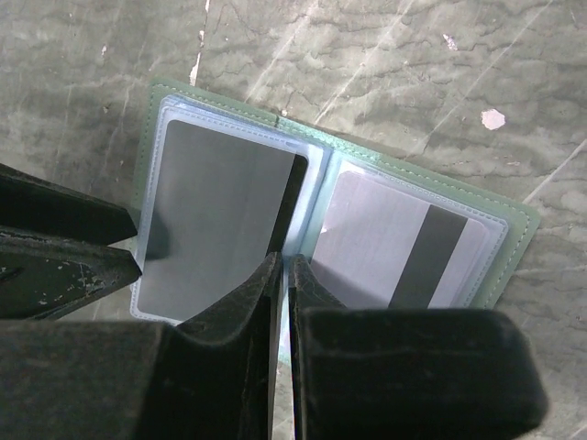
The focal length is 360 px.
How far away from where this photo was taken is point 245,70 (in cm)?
14.5

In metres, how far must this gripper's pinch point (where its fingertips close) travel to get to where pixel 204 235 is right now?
0.042

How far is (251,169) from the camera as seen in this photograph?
14.8cm

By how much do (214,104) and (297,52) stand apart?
4.1 centimetres

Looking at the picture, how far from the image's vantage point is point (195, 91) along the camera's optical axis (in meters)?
0.153

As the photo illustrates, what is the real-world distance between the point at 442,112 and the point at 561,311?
0.277 ft

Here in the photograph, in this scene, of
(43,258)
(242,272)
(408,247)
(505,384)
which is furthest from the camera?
(242,272)

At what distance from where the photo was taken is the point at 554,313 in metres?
0.131

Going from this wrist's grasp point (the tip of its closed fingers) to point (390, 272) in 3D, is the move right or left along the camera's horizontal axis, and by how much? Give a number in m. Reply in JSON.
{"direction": "right", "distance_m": 0.038}

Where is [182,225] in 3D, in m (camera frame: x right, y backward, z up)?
(-0.053, -0.163, -0.004)

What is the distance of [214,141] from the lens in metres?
0.151

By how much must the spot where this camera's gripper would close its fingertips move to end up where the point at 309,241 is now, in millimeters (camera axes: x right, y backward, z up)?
(7, 1, 7)

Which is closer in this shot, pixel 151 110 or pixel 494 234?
pixel 494 234

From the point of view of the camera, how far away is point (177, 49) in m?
0.152

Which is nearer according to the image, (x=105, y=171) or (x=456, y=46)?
(x=456, y=46)

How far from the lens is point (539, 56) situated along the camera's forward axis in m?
0.115

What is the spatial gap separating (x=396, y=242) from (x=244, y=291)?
64 millimetres

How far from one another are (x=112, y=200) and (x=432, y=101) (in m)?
0.155

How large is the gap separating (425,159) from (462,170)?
0.014 metres

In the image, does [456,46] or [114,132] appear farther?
[114,132]

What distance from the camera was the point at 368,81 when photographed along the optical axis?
132mm

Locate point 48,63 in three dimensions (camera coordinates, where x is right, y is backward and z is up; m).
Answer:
(-0.123, -0.173, 0.075)

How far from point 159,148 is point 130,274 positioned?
58 mm

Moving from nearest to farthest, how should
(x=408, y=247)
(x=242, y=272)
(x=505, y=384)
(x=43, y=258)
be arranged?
(x=505, y=384) < (x=43, y=258) < (x=408, y=247) < (x=242, y=272)

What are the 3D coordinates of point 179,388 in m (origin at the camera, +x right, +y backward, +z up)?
(-0.012, -0.036, -0.017)

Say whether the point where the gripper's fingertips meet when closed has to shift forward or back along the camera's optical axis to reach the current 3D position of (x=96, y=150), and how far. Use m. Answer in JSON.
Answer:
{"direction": "forward", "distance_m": 0.027}

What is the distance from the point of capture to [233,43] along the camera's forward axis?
0.144 metres
